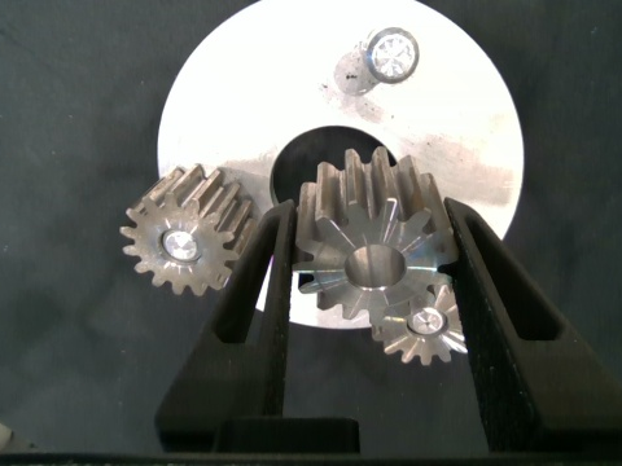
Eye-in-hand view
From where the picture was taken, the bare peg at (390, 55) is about 5.2 inches away.
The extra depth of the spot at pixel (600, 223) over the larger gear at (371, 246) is 2.1 inches.
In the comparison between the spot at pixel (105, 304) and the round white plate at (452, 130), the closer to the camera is the round white plate at (452, 130).
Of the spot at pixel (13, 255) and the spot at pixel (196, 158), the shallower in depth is the spot at pixel (196, 158).
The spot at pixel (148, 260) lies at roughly 5.8 inches from the camera.
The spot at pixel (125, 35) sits 5.8 inches from the camera.
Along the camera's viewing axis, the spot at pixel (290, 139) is 6.1 inches out.
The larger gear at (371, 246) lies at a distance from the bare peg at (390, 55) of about 2.6 inches.
